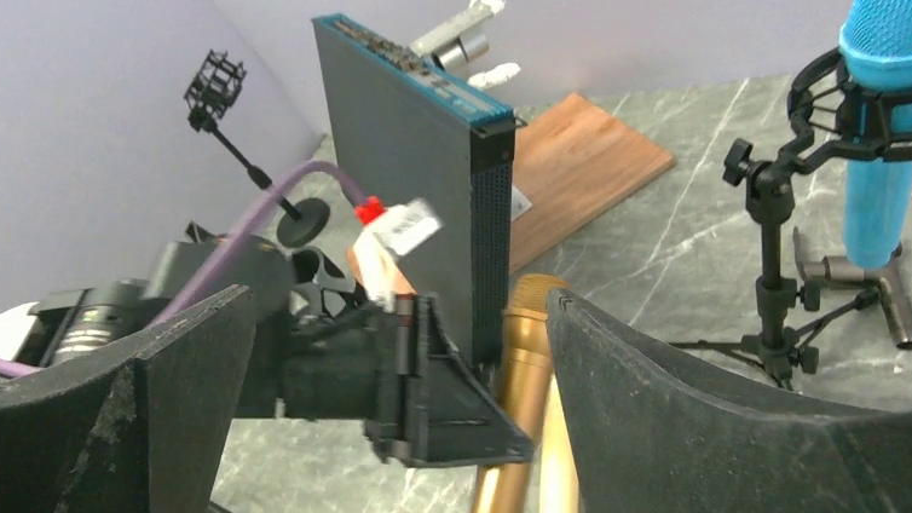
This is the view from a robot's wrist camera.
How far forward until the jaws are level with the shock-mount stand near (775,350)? About 110 millimetres.
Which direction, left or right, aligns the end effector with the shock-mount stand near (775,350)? Right.
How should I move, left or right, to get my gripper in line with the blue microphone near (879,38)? Right.
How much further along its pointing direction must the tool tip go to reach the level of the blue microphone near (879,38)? About 153 millimetres.
